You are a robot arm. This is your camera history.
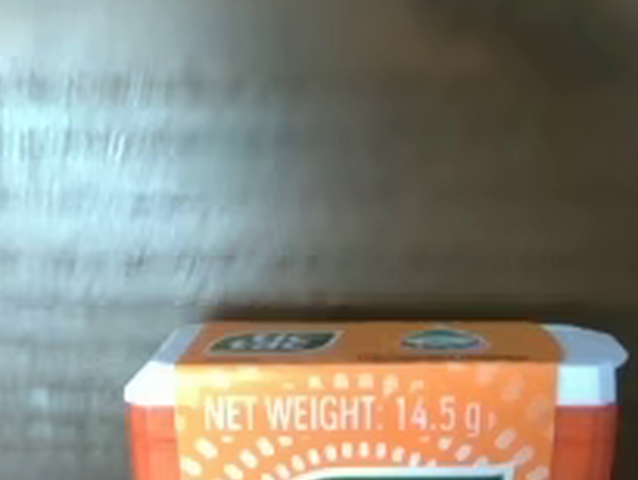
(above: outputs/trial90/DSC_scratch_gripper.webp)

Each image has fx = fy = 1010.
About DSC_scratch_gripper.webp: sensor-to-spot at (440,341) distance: 8 cm
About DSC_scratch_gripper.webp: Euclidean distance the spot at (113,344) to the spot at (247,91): 3 cm
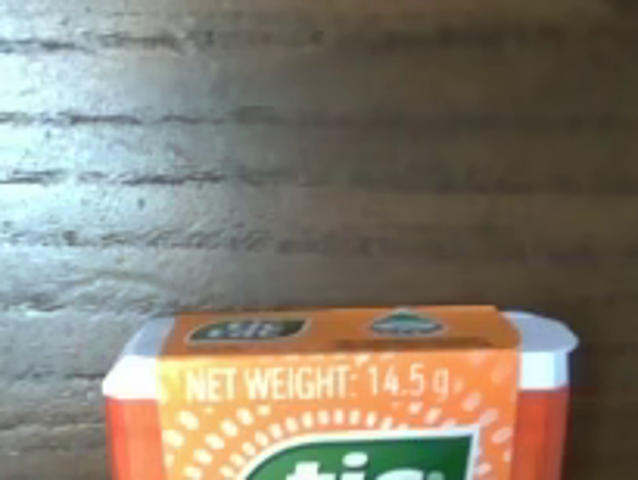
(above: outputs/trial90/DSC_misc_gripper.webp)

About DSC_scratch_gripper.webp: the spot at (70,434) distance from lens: 10 cm
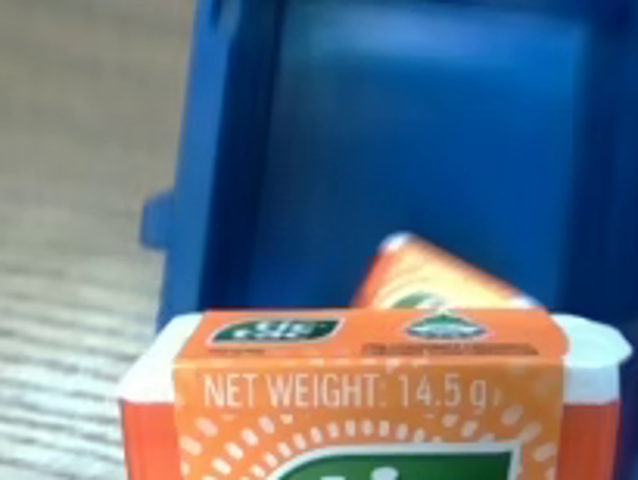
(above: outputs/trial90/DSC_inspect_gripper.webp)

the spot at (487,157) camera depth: 25 cm
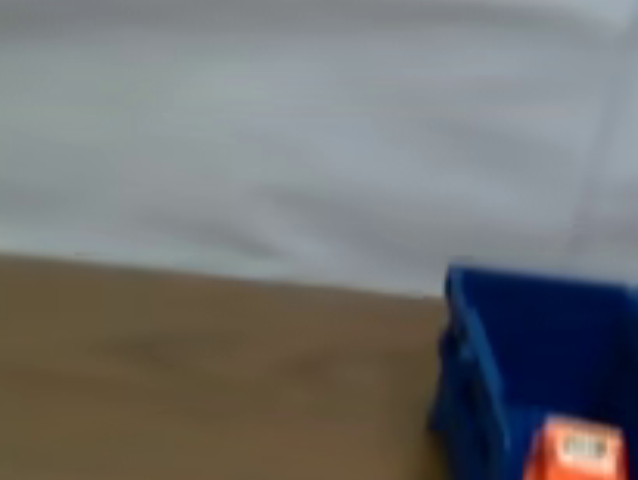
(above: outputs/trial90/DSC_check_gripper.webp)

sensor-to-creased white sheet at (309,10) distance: 56 cm
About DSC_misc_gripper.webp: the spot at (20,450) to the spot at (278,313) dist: 3 cm
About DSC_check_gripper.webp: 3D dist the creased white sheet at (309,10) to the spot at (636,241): 24 cm
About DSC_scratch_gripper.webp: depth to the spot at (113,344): 10 cm
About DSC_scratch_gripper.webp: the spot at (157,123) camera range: 10 cm
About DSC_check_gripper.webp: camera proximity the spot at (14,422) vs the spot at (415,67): The spot at (14,422)
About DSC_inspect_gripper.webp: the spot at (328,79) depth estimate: 25 cm
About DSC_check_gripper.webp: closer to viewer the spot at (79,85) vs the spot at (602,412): The spot at (602,412)
